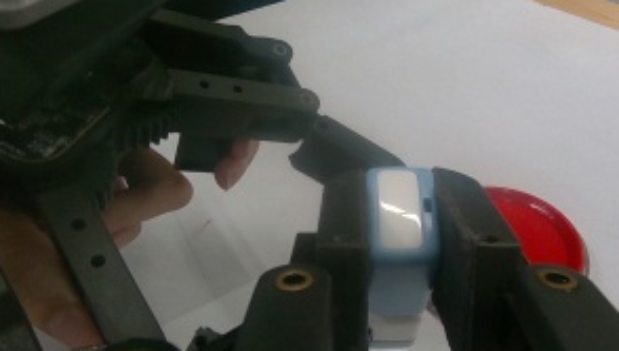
The distance of the blue-and-white stamp seen at (396, 217) from the spot at pixel (325, 259) is about 2 centimeters.
The image puts the blue-and-white stamp seen at (396, 217) at a depth of 9 centimeters.
From where the picture was taken, the spot at pixel (146, 246) is about 26 centimeters away.
